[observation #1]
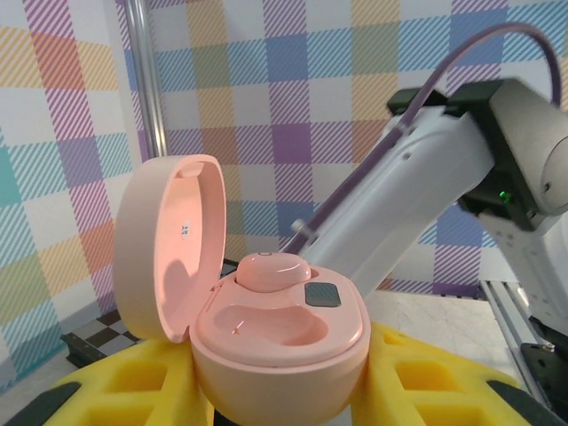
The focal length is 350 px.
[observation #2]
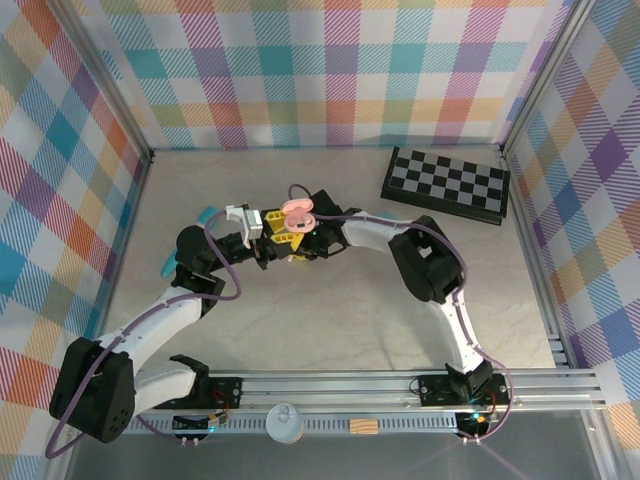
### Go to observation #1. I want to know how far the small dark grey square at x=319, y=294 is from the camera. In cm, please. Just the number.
8.4

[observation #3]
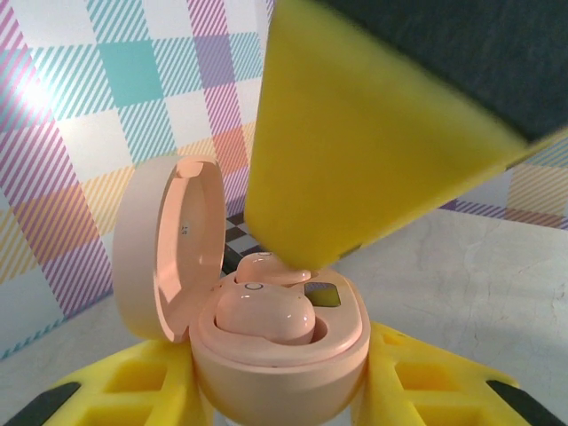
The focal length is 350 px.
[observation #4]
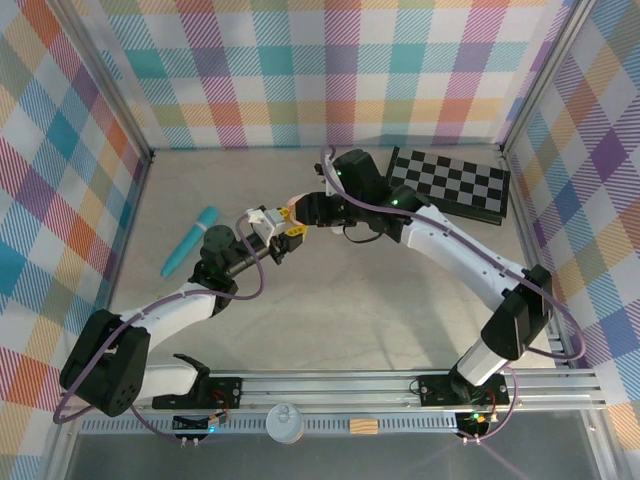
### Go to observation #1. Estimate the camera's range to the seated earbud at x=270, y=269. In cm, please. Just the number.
8.8

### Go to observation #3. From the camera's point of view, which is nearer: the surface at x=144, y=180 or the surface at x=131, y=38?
surface at x=144, y=180

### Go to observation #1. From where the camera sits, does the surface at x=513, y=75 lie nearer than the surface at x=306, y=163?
Yes

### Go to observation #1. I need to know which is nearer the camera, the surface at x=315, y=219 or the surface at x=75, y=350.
surface at x=315, y=219

